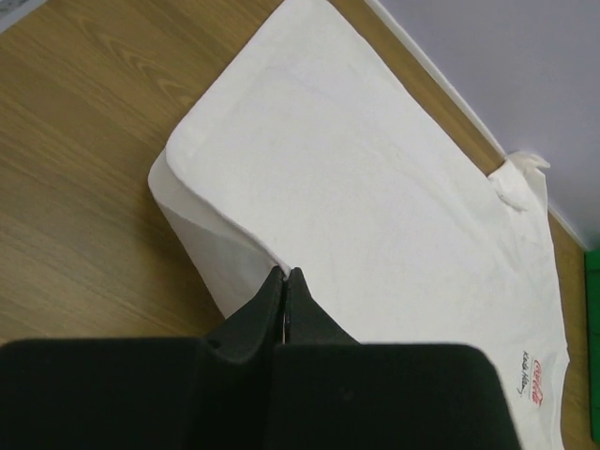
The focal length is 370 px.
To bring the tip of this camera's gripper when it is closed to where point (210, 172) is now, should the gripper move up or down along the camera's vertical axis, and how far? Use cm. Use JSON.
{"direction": "up", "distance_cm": 6.8}

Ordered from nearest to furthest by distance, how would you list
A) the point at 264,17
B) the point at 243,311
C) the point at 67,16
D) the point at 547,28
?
the point at 243,311, the point at 67,16, the point at 264,17, the point at 547,28

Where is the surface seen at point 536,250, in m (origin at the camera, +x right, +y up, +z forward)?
(0.387, -0.035, 0.600)

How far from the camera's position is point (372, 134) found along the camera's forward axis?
438mm

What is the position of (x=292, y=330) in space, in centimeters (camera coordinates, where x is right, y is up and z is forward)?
(-0.2, -2.3, 8.3)

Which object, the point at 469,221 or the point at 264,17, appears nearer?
the point at 264,17

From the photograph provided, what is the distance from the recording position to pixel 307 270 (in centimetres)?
34.4

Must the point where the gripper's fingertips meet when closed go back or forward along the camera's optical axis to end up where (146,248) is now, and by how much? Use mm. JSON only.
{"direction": "forward", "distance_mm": 121}

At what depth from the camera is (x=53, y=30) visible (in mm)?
269

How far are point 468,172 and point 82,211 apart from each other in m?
0.482

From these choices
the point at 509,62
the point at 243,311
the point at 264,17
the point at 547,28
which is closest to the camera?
the point at 243,311

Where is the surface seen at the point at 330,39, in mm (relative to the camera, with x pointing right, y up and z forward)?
(33, 225, 433)

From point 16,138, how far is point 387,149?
14.22 inches

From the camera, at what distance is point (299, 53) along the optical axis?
0.402 metres

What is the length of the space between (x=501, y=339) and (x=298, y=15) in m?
0.484

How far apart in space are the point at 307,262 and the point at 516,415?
367 mm

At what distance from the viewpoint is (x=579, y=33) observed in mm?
460

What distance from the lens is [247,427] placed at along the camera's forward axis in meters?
0.060

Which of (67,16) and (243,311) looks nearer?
(243,311)

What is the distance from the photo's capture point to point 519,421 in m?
0.474

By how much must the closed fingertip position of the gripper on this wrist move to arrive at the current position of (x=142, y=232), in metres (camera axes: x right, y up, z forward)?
(-0.112, 0.016, 0.122)

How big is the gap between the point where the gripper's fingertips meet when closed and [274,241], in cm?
18.3

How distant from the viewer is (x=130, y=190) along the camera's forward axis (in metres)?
0.273

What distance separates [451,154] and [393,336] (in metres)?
0.280

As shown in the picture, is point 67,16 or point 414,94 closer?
point 67,16

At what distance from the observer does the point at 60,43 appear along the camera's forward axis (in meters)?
0.269

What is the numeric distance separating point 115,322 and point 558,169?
2.318 feet
